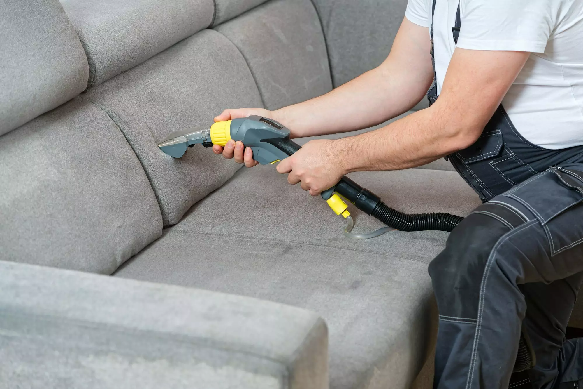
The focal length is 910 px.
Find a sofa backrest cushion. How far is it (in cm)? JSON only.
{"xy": [176, 108], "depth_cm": 181.1}
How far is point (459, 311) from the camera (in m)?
1.431
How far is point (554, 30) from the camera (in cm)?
145.6
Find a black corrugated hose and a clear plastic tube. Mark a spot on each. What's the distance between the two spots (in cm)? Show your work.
Black corrugated hose: pixel (415, 219), depth ≈ 167.7 cm
Clear plastic tube: pixel (363, 235), depth ≈ 166.7 cm
Gap in the image plane ≈ 10.0 cm
Depth gap = 167.7 - 166.7 = 1.0 cm
Straight-line distance = √(gap in the image plane² + depth gap²) = √(10.0² + 1.0²) = 10.0 cm
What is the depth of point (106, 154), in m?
1.632
